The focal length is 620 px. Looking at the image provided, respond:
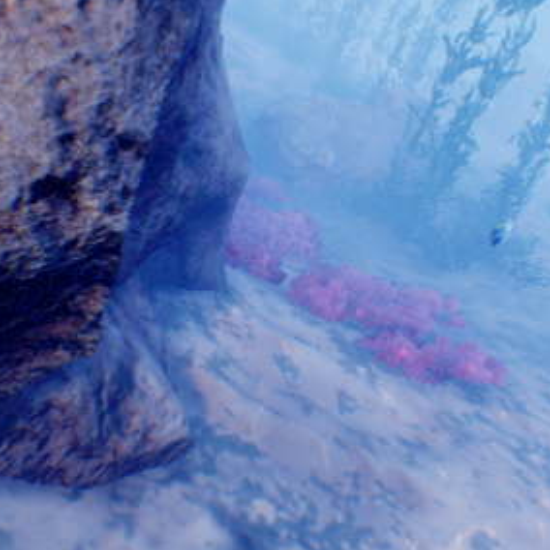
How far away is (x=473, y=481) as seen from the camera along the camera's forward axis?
25.3 ft

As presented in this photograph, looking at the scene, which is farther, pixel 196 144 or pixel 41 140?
pixel 196 144

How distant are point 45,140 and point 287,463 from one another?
186 inches

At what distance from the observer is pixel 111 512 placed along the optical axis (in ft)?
16.8

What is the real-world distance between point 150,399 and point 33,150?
2.92 m

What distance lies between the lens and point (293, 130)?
1799 cm

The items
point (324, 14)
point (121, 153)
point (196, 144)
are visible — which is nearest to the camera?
point (121, 153)

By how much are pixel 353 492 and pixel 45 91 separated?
5.36 meters

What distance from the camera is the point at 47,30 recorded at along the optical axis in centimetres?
278

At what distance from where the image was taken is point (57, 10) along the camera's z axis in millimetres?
2781

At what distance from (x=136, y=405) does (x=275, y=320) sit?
3.93 metres

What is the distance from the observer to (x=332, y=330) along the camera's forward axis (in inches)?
385

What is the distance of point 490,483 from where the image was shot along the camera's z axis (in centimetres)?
782

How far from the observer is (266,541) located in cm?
581

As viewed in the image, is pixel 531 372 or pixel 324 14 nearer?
pixel 531 372

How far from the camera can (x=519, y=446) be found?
880 cm

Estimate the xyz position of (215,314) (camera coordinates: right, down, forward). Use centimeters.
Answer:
(-73, 46, 803)

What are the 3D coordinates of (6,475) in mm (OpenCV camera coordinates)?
(-1875, 1379, 4662)

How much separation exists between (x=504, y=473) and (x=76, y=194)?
23.0 feet

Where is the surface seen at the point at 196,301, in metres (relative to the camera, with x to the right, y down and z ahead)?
(-0.97, 0.29, 7.96)

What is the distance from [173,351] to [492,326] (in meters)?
8.58

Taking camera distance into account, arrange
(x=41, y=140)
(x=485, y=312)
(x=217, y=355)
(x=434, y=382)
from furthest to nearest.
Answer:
(x=485, y=312) → (x=434, y=382) → (x=217, y=355) → (x=41, y=140)

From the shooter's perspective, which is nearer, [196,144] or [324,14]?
[196,144]
